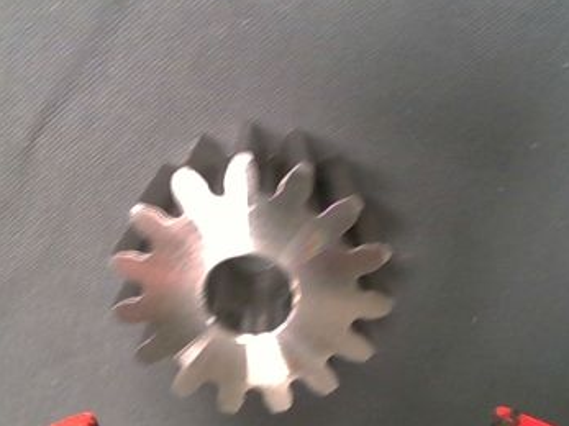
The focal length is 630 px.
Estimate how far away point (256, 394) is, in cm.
15.3
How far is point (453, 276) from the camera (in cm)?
13.8
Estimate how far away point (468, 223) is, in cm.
13.3
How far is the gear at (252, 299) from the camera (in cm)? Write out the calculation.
True size ~ 4.4 cm
Opposite edges: (247, 152), (255, 387)
Apparent size = sqrt((255 - 247)**2 + (387 - 152)**2) = 235 px
Depth = focal length * true size / apparent size = 630 * 4.4 / 235 = 11.8 cm
